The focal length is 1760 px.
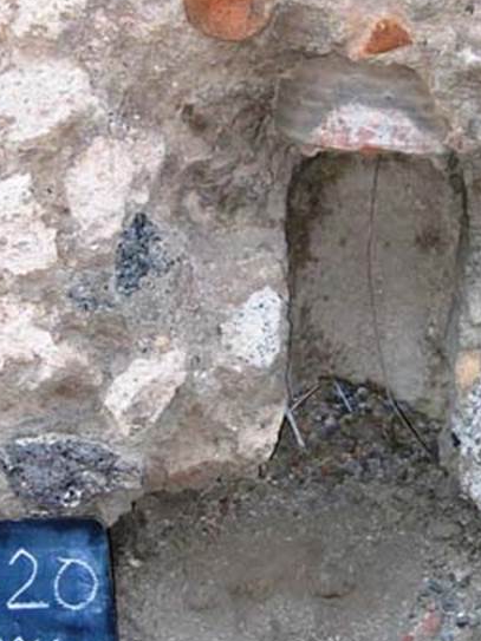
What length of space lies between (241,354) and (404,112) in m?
0.29

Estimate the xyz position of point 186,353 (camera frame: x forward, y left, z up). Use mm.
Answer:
(1747, 54, -33)

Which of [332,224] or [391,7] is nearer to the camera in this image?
[391,7]

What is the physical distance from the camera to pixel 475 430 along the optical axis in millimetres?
1835

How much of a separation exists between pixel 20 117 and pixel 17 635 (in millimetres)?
557

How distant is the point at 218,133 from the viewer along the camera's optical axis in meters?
1.75

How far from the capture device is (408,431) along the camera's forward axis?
2.08m

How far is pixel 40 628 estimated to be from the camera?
6.04ft

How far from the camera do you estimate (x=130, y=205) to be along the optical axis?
170 centimetres

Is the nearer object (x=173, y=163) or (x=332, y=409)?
(x=173, y=163)

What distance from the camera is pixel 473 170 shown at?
180 cm

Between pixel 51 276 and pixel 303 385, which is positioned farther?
pixel 303 385

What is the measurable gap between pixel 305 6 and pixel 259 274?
288 mm

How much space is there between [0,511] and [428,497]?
0.51 meters

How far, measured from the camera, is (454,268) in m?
1.97

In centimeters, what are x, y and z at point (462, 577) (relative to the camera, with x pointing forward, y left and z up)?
(195, -24, -28)

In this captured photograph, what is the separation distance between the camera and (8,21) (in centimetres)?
164

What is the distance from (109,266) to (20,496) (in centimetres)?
26

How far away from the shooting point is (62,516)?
180 centimetres

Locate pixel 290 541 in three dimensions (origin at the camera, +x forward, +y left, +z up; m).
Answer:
(2.01, -0.06, -0.25)

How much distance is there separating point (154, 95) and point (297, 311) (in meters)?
0.42
